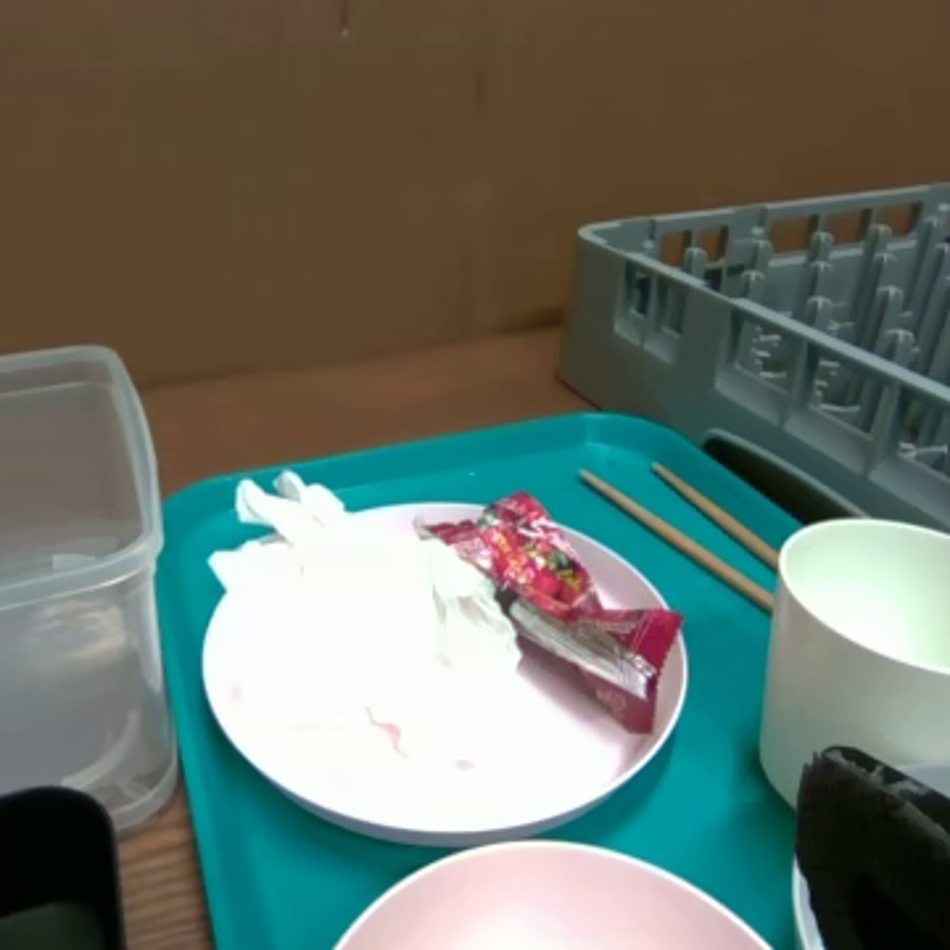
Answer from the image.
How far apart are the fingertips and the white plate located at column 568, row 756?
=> 9.1 in
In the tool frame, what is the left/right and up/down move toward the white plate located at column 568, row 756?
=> 2.5 in to the right, then 6.0 in down
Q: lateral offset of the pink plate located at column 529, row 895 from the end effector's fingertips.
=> 1.5 in to the right
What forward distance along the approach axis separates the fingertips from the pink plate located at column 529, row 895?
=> 3.4 in
